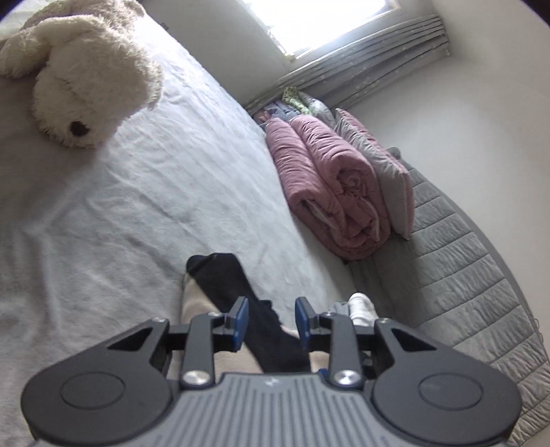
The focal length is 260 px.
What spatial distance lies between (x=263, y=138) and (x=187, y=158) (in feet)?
2.742

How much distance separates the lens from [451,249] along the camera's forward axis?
0.921 meters

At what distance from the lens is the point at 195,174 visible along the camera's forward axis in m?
0.373

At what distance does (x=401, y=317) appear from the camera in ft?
2.774

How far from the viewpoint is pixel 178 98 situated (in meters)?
0.484

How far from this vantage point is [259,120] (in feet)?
5.686

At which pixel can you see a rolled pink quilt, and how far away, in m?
(327, 186), 0.831 m

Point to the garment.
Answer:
(227, 275)

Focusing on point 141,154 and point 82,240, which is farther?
point 141,154

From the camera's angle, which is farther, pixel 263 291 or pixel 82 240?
pixel 263 291

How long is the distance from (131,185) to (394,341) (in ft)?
0.867

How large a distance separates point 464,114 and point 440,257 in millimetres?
1259

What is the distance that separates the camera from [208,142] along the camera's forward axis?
1.659ft

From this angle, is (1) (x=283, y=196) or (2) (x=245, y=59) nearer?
(1) (x=283, y=196)

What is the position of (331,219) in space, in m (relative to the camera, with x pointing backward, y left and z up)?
(-0.883, -0.212, 0.079)

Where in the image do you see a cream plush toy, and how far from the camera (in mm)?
(83, 79), 137 mm

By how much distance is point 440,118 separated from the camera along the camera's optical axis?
1417 millimetres

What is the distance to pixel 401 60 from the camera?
1752 millimetres

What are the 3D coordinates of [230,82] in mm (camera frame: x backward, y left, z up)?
(-1862, 347, 1356)

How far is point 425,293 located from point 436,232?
323mm
